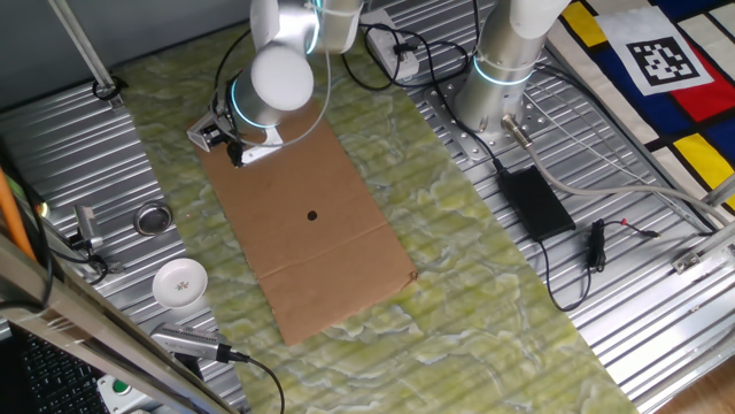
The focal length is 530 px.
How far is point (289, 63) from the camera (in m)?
0.760
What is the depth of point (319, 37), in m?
0.866
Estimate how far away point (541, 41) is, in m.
1.011
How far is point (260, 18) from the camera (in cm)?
82.0
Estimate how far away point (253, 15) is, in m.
0.844
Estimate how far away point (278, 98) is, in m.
0.765
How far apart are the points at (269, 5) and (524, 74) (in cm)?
54.1
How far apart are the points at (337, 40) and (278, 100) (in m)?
0.184
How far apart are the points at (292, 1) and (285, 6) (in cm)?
1.7
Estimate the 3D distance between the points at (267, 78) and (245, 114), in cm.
15.0
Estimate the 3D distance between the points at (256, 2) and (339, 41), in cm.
14.6
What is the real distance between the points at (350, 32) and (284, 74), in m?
0.186
